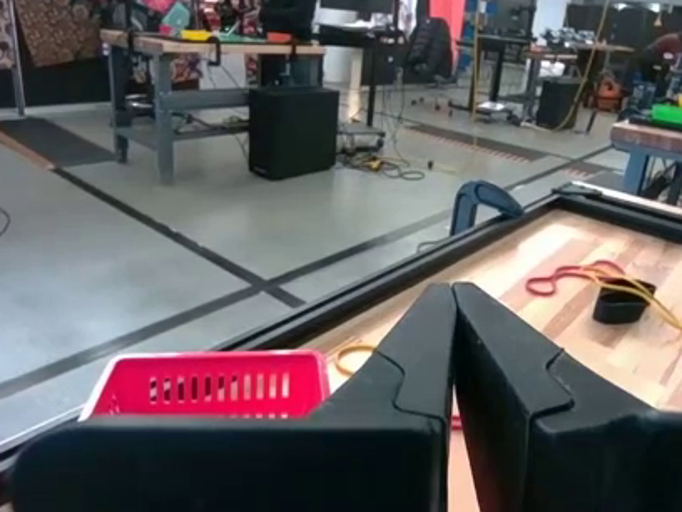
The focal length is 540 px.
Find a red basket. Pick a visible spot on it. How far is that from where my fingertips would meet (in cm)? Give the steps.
Where the fingertips would meet: pixel (456, 311), depth ≈ 11.0 cm
Red basket: pixel (259, 384), depth ≈ 29.7 cm
Forward = object depth − fingertip depth = 29.7 − 11.0 = 18.7 cm
Right of the fingertips ≈ -9.0 cm
Down from the fingertips ≈ 7.3 cm
Distance = √(forward² + right² + down²) = √(18.7² + (-9.0)² + 7.3²) = 22.0 cm
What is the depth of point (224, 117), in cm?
435.3
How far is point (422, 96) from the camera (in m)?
5.68
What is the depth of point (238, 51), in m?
3.03
